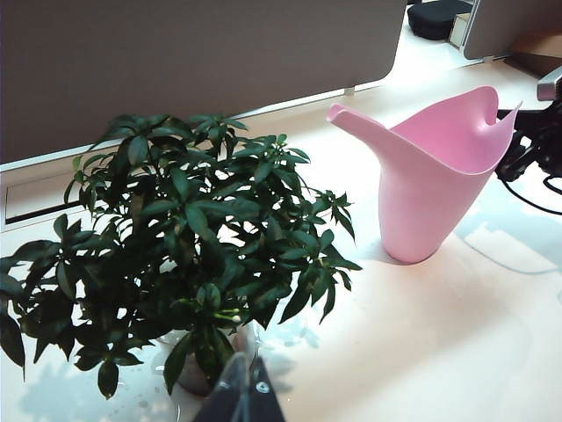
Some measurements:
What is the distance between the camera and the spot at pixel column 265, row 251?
Around 0.250 m.
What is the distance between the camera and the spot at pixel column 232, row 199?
Around 0.242 m.
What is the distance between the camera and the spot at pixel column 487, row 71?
Around 0.987 m.
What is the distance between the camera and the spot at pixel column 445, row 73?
Around 0.978 m.
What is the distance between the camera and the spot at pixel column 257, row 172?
Around 0.264 m.
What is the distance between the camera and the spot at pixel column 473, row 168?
Around 0.502 m.
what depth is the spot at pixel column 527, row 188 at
Around 0.691 m.
